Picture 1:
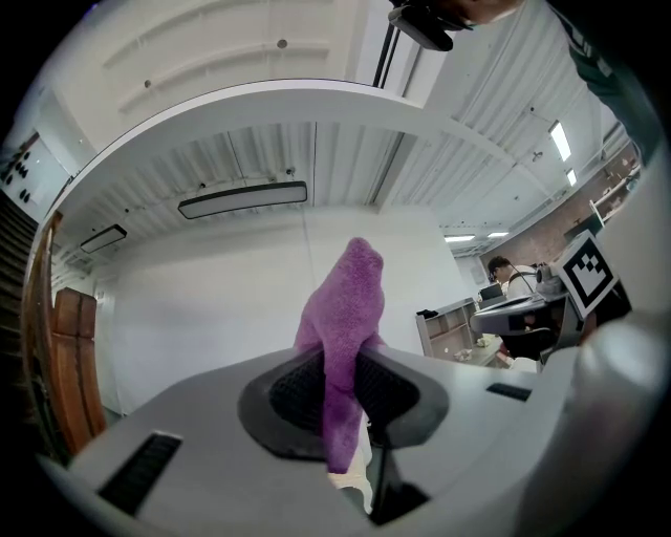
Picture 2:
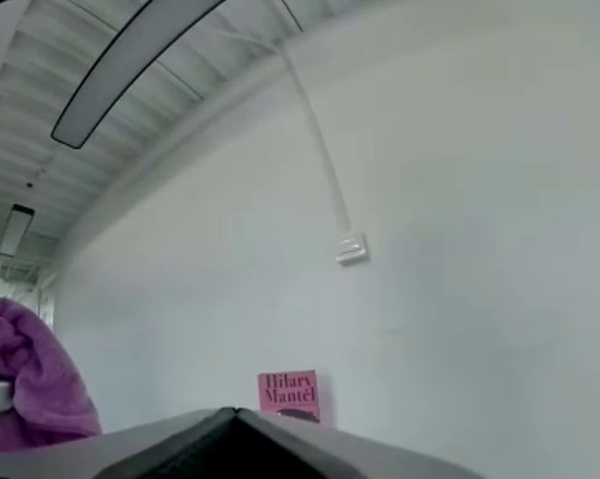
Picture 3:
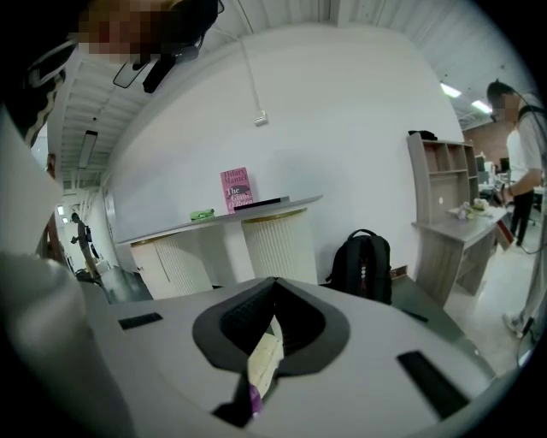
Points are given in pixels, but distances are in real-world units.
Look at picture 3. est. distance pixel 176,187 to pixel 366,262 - 1518 mm
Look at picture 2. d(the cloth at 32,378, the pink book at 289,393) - 598 mm
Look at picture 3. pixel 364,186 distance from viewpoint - 701 mm
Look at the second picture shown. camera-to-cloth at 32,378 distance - 106 mm
